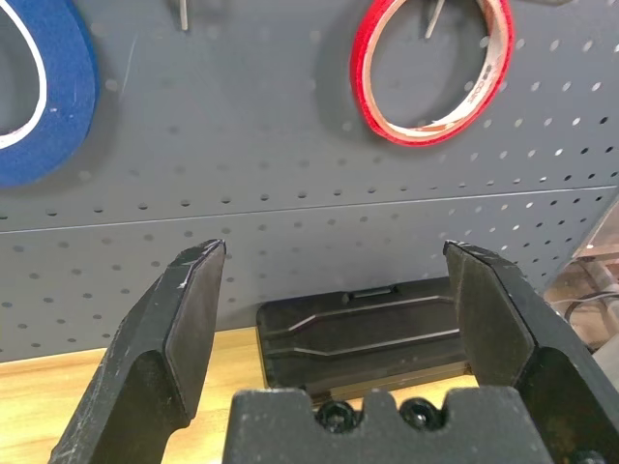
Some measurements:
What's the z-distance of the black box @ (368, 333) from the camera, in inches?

11.6

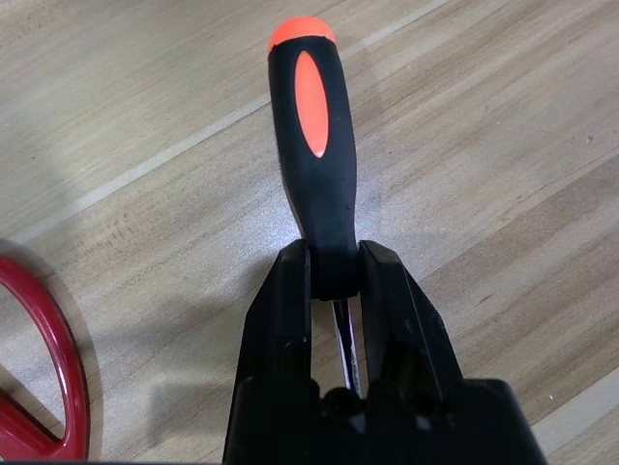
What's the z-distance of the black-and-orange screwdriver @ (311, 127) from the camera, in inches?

4.3

